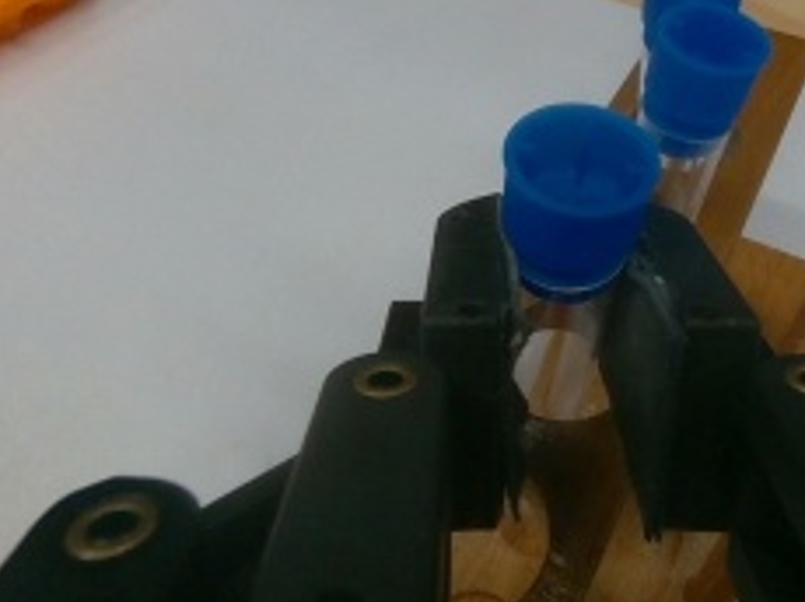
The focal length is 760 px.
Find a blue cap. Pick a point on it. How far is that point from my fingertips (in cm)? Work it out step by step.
Where the fingertips would meet: at (541, 267), depth ≈ 11.2 cm
Blue cap: at (712, 50), depth ≈ 10.8 cm
Forward = object depth - fingertip depth = 10.8 - 11.2 = -0.4 cm
Right of the fingertips ≈ 2.4 cm
Down from the fingertips ≈ -3.1 cm
Straight-line distance = √(forward² + right² + down²) = √((-0.4)² + 2.4² + (-3.1)²) = 3.9 cm
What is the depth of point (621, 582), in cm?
16.3
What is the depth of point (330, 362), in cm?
21.7
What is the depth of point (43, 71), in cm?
31.2
